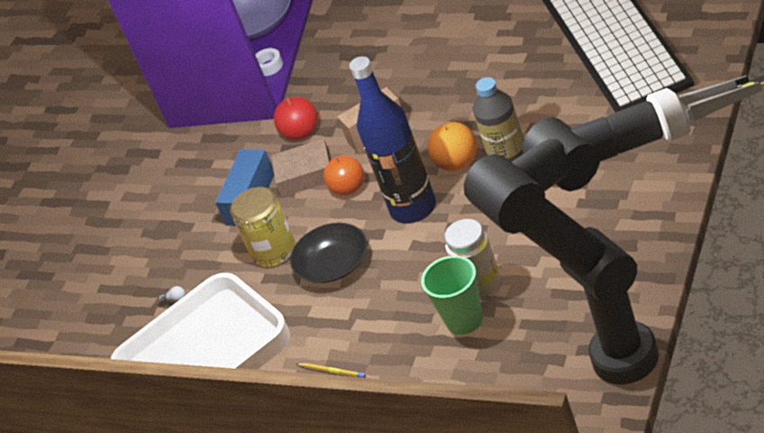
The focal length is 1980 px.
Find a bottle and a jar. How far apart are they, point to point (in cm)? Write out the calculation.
Bottle: at (497, 121), depth ≈ 303.0 cm
Jar: at (475, 251), depth ≈ 284.5 cm
Gap in the image plane ≈ 20.0 cm
Depth gap = 303.0 - 284.5 = 18.5 cm
Total distance = √(gap in the image plane² + depth gap²) = √(20.0² + 18.5²) = 27.2 cm
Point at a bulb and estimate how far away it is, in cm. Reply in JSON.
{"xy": [173, 295], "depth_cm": 306.4}
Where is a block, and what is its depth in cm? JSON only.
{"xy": [244, 179], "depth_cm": 315.9}
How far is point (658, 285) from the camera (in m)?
2.834
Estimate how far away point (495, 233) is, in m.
2.997
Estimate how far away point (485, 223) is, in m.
3.018
